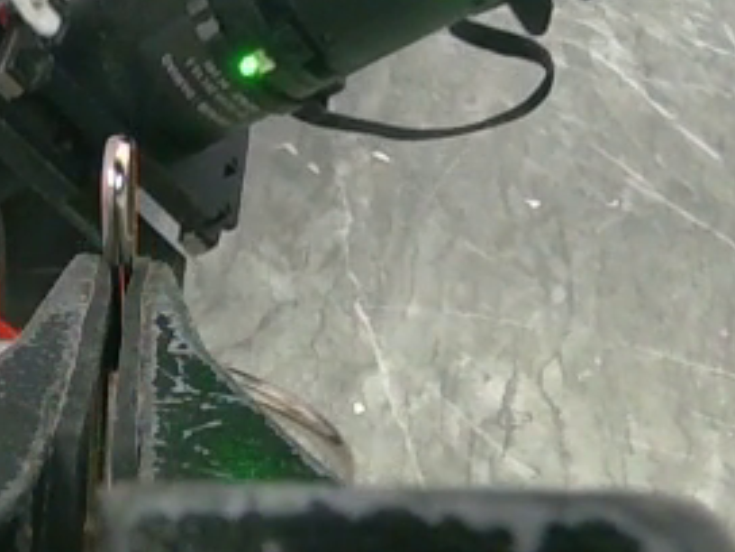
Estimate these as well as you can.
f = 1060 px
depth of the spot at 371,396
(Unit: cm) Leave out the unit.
39.3
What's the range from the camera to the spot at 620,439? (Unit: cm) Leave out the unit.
40.2
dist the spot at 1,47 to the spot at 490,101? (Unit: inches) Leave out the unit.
11.3
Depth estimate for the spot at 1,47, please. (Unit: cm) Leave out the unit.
26.6
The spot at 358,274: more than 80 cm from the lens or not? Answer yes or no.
No.
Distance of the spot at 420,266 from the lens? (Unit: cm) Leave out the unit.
43.5
